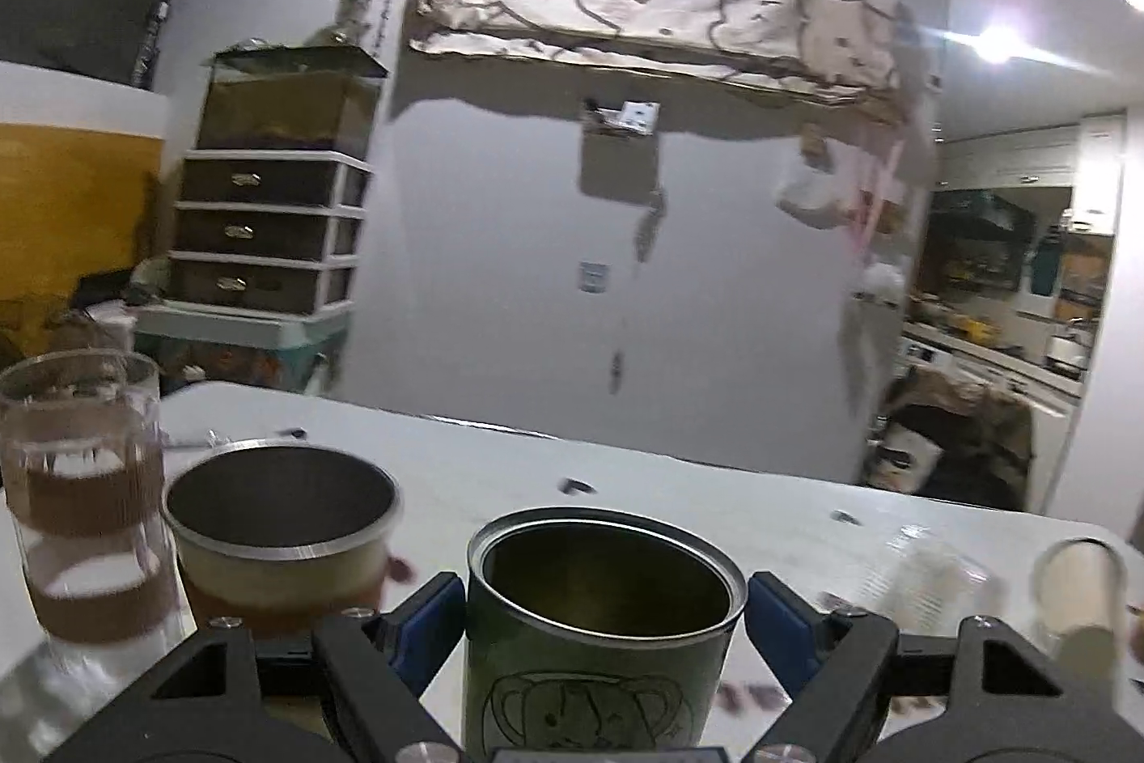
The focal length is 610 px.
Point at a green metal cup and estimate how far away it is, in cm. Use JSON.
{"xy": [599, 654], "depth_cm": 11.6}
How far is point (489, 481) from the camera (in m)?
0.47
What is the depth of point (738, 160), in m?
1.05
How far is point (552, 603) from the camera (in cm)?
16.2
